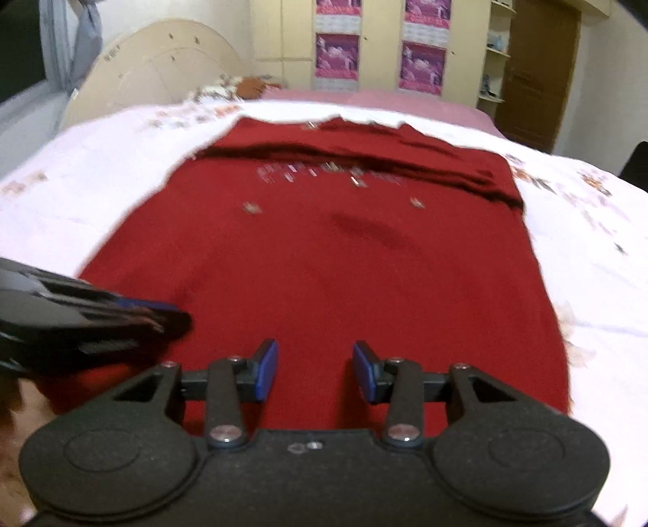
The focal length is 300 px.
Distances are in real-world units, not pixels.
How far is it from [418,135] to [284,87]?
2540 mm

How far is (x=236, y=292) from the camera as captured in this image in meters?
0.211

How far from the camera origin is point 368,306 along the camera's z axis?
0.204 metres

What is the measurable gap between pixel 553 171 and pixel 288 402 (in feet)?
2.002

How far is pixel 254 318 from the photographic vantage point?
0.195 m

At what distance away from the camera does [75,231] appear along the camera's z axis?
271mm

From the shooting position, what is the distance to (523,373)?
0.521 ft

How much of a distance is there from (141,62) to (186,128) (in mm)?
1229

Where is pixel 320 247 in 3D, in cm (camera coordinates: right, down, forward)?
(0.2, -2.3, 24.5)

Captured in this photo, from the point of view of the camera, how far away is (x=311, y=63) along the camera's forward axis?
2.223m

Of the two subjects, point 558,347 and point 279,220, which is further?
point 279,220

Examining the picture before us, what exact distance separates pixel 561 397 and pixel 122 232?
0.397 meters

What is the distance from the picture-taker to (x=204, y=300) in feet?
0.672

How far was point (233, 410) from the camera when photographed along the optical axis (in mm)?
67

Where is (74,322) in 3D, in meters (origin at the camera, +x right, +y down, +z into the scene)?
(-0.104, 0.020, 0.097)

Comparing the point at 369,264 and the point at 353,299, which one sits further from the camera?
the point at 369,264

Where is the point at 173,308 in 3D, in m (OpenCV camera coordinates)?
(-0.093, 0.021, 0.179)

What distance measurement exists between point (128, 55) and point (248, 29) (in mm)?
1512

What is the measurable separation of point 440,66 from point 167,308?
2807 mm

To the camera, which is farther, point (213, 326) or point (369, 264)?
point (369, 264)

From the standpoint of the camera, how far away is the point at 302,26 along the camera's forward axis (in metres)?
1.973

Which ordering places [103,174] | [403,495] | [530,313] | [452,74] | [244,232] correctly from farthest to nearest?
[452,74]
[103,174]
[244,232]
[530,313]
[403,495]

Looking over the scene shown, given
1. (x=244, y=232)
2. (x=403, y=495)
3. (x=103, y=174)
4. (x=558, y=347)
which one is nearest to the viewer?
(x=403, y=495)
